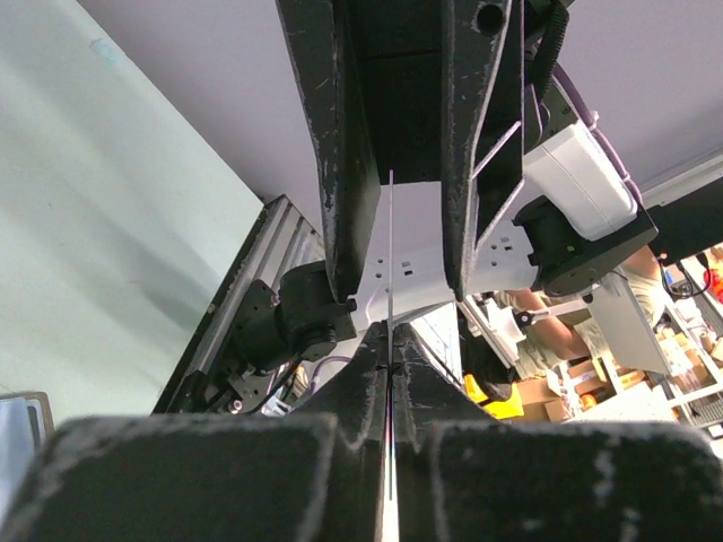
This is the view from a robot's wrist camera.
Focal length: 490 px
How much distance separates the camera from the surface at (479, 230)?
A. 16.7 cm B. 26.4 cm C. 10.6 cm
A
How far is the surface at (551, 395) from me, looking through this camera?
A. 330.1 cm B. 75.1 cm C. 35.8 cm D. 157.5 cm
A
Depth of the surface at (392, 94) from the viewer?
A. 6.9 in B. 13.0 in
A
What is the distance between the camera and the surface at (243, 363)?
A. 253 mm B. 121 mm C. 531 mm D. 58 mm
C
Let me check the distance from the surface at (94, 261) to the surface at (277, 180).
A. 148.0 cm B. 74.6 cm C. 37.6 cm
C
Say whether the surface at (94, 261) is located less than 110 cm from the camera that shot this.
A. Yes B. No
A
